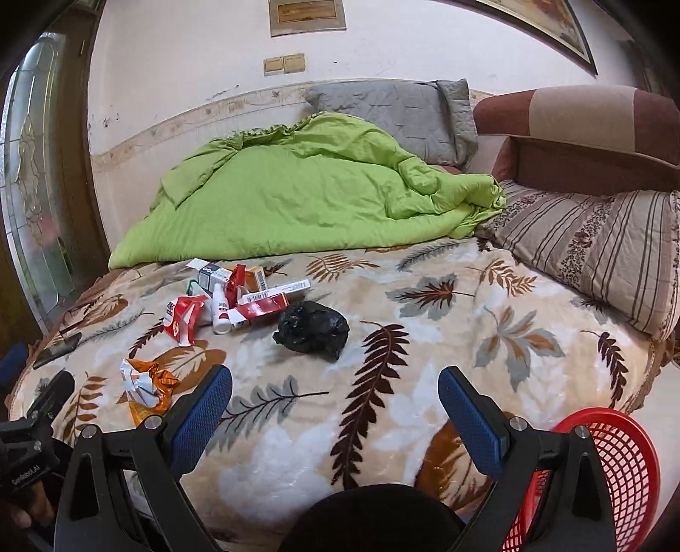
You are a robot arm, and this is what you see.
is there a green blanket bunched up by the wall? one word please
yes

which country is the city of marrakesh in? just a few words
it's in morocco

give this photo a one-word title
clutter

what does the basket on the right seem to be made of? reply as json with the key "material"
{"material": "plastic"}

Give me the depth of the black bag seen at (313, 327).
10.9 inches.

